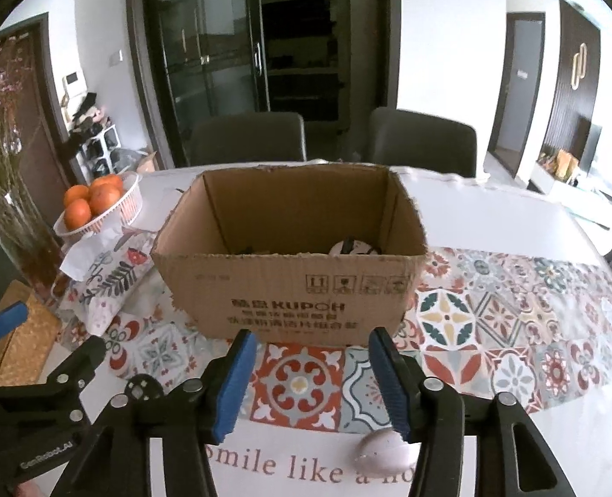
How far away does pixel (188, 242) sit from the point where this was shot? Roughly is fine.

0.27 meters

How far into the scene is pixel (106, 247), counting from the camera? Roughly is fine.

0.33 meters

Tell me how far into the scene pixel (162, 88) sits, measured from the camera. Roughly is fine.

1.32 meters

closer to camera: pixel (156, 453) or pixel (411, 330)?

pixel (156, 453)

